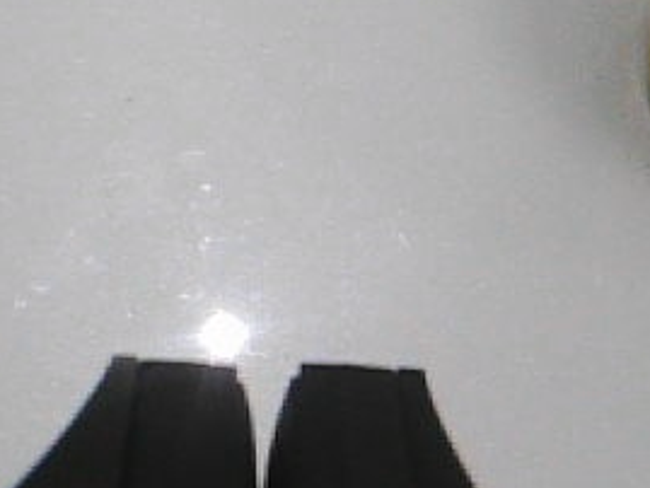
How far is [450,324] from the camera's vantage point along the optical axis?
39.7 centimetres

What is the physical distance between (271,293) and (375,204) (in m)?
0.053

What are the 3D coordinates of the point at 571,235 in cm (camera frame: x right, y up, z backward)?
(8.6, 0.3, -41.9)

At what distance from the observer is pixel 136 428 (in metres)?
0.102

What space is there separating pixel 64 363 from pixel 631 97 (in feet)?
0.770

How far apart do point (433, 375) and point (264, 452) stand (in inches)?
2.37

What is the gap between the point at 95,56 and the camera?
1.533 feet

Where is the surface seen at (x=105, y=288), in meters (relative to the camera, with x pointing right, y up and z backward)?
(-0.075, -0.015, -0.402)

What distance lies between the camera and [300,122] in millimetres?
448

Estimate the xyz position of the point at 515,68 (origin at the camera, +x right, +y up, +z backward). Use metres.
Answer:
(0.075, 0.069, -0.466)

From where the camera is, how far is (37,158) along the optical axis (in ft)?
1.430

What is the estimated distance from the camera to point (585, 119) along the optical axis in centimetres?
45.1

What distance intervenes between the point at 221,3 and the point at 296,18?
3.2cm

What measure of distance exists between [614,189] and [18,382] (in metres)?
0.219

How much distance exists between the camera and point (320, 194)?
42.7 cm

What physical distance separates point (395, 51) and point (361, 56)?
0.54 inches

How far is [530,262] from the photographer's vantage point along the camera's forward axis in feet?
1.352

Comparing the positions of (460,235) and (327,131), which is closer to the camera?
(460,235)

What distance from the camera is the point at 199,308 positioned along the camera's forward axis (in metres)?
0.398
